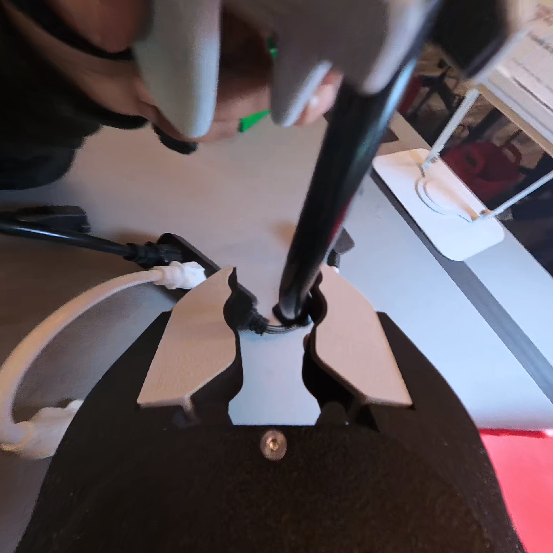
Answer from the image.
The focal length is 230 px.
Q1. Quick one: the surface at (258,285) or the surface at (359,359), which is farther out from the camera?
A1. The surface at (258,285).

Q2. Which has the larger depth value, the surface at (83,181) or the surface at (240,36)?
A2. The surface at (83,181).

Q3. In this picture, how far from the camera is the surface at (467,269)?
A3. 35.1 centimetres.

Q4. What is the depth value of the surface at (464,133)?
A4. 201.1 centimetres.

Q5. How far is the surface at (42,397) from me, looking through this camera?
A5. 18.8 centimetres.

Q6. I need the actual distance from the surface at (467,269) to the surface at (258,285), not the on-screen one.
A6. 32.0 centimetres.

